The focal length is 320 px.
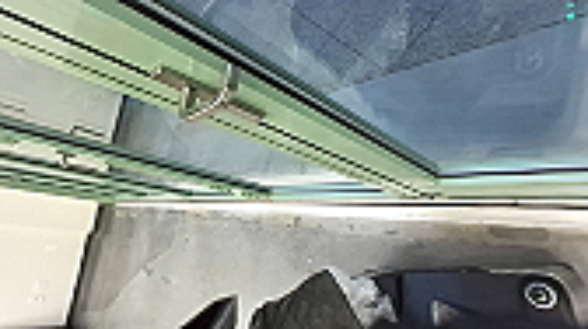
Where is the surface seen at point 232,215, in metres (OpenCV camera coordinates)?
(-0.407, 0.344, 2.131)

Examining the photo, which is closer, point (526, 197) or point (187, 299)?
point (526, 197)

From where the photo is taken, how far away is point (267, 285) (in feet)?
5.66

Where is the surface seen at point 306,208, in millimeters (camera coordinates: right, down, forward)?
(69, 233, 1673)

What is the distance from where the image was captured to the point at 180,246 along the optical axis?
252.7 cm

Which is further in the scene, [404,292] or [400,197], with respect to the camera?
[400,197]

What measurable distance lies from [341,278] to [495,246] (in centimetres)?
53.0

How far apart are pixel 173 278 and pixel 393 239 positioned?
74.58 inches

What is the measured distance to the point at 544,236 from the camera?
3.123ft

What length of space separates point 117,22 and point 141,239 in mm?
3168

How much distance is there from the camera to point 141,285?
112.10 inches

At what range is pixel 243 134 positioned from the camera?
0.66m

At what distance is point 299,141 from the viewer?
2.306 feet

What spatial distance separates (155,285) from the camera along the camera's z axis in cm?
265.8

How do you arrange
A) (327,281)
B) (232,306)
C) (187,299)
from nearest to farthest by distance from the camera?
(232,306) → (327,281) → (187,299)

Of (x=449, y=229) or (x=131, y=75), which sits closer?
(x=131, y=75)

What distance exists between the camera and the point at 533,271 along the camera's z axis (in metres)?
0.78

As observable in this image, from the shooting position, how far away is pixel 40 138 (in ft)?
3.59

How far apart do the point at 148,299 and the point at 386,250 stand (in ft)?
7.42

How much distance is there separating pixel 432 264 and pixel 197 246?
1715mm

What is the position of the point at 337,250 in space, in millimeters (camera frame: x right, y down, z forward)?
(205, 397, 1459)

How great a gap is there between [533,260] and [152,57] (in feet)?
3.75

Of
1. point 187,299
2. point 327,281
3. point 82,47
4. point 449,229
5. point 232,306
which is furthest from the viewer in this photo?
point 187,299
